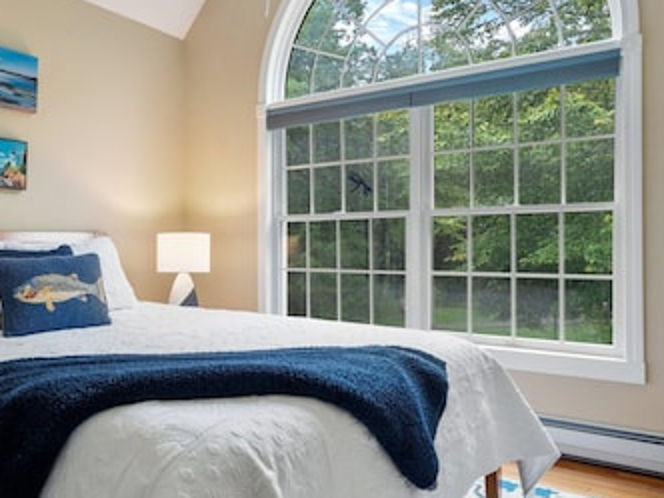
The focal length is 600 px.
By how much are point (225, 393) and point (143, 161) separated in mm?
2904

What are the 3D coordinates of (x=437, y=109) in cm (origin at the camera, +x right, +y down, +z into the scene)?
(55, -77, 345)

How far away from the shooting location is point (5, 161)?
295 cm

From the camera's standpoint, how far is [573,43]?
123 inches

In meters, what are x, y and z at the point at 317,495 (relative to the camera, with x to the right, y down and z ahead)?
(-0.04, 0.50, 1.25)

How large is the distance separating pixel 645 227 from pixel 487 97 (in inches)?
38.0

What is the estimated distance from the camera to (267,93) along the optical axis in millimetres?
3875

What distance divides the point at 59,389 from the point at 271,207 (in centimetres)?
279

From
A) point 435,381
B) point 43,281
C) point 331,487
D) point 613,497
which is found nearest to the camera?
point 331,487

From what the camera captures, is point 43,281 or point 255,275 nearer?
point 43,281

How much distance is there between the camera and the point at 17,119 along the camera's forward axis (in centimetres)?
305

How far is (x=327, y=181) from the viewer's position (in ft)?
12.5

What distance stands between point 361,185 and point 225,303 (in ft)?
4.06

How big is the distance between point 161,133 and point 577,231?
8.53ft

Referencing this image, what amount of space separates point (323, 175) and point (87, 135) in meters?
1.49

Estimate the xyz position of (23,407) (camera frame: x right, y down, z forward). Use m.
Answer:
(-0.64, 0.33, 1.16)

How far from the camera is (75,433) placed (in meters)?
1.13

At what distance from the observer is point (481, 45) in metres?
3.33

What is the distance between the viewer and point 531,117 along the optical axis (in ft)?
10.6

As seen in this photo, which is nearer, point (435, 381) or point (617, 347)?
point (435, 381)

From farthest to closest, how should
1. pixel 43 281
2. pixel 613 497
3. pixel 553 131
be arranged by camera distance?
pixel 553 131 > pixel 613 497 > pixel 43 281

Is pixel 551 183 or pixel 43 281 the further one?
pixel 551 183

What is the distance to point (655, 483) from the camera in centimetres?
285
